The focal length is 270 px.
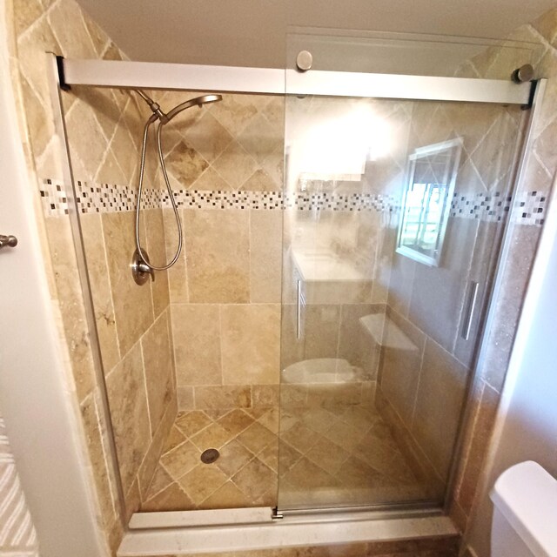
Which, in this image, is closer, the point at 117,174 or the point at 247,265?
the point at 117,174

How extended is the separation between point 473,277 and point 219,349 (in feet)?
4.73

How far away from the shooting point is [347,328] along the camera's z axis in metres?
1.75

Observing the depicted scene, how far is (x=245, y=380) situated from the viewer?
1862 millimetres

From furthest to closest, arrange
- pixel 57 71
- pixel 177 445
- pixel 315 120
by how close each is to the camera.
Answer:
pixel 177 445
pixel 315 120
pixel 57 71

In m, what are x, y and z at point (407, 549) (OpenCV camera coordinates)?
(0.53, 1.10, 1.12)

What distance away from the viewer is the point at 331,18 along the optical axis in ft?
3.08

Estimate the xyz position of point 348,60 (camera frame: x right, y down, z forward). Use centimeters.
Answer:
(27, -83, 105)

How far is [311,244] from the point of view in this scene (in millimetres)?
1591

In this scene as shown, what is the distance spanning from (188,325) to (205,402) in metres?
0.57

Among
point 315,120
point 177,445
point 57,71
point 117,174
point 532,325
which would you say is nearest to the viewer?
point 57,71

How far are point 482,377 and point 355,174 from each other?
1139 millimetres

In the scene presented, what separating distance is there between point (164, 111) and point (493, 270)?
5.63 ft

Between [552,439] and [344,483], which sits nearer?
[552,439]

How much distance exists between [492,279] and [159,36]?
5.17 feet

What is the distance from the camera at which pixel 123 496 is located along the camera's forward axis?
1.09 meters

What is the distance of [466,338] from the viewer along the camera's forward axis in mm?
1152

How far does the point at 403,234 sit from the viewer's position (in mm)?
1569

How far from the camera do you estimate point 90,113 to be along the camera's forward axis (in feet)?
2.99

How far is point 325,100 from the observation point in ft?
3.83

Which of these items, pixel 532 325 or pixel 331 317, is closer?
pixel 532 325

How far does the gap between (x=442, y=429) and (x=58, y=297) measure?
5.34ft

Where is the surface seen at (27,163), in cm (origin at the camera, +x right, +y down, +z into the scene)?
(-62, -29, 68)
